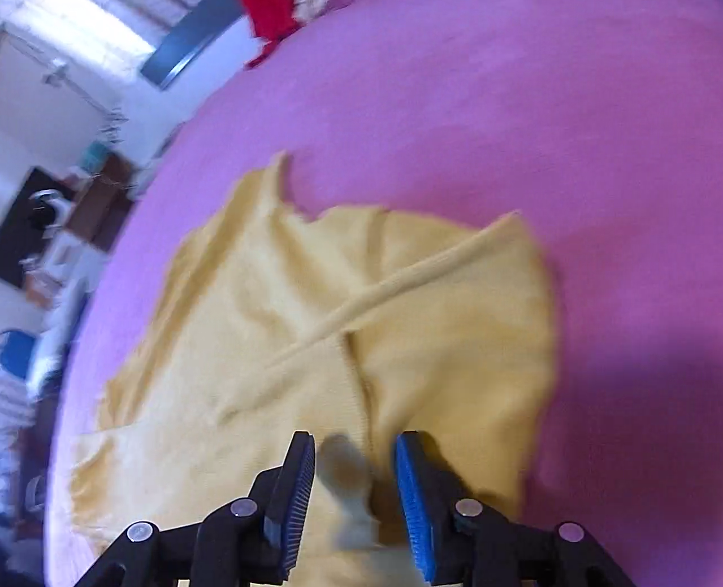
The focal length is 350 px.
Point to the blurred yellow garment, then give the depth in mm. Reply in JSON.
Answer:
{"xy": [303, 293], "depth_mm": 180}

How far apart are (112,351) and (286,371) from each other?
39.1 centimetres

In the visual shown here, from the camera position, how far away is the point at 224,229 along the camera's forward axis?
284 millimetres

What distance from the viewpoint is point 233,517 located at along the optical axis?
0.064 m

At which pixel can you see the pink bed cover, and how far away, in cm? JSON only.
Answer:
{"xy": [587, 124], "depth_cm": 14.8}

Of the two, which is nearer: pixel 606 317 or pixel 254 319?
pixel 606 317

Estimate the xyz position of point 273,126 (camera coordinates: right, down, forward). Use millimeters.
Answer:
(-108, -213, 394)

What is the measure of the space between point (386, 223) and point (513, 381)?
9.9 centimetres

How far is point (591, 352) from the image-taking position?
10.3 cm

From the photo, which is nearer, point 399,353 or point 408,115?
point 399,353

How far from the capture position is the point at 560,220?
0.436 feet

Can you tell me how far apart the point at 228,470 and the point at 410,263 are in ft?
0.442

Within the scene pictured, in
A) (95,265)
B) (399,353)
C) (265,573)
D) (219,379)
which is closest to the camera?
(265,573)

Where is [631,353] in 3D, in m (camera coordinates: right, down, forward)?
(0.095, 0.017, 0.094)

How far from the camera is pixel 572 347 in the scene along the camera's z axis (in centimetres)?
10.7

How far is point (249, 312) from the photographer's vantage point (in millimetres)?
207

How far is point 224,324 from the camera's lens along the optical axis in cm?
21.9

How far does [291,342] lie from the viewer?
16.9 centimetres

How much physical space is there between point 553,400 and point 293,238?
0.174 meters
